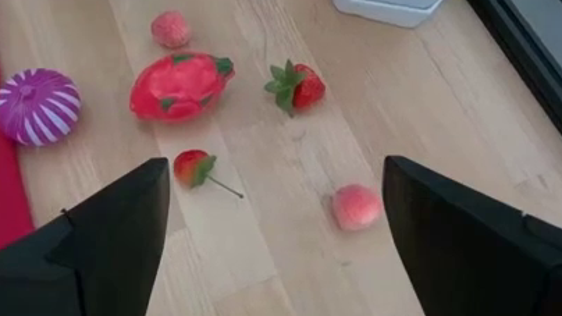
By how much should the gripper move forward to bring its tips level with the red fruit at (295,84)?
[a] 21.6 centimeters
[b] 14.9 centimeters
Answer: [a] 21.6 centimeters
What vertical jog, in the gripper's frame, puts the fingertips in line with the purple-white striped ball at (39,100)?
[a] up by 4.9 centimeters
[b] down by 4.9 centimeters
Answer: [b] down by 4.9 centimeters
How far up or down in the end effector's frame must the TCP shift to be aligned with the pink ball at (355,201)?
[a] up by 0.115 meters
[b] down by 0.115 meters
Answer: [b] down by 0.115 meters
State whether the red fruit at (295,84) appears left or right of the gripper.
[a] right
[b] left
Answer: [a] right
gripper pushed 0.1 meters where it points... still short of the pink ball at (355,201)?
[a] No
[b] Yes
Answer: [b] Yes
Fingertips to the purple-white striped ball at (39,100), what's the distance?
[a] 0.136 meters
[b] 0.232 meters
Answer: [b] 0.232 meters
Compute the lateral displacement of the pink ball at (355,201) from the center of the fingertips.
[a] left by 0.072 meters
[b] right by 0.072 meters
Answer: [b] right by 0.072 meters
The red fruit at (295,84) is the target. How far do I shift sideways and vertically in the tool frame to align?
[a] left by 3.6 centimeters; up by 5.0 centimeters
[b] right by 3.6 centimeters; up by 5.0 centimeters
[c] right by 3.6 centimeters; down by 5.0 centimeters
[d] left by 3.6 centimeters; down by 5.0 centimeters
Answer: [c] right by 3.6 centimeters; down by 5.0 centimeters
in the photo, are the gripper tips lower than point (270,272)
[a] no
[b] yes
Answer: [a] no
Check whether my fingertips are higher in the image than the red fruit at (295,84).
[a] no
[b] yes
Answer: [a] no
